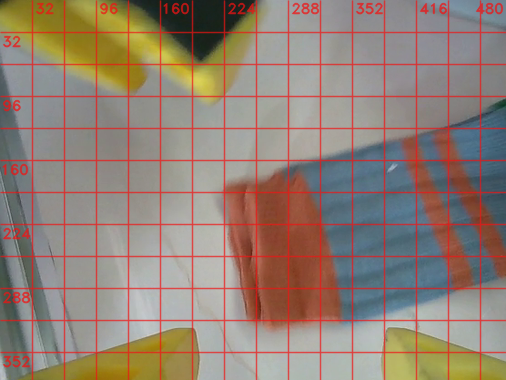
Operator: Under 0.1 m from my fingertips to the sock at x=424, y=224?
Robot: nope
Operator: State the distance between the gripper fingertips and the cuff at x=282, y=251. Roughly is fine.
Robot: 0.09 m in a straight line.
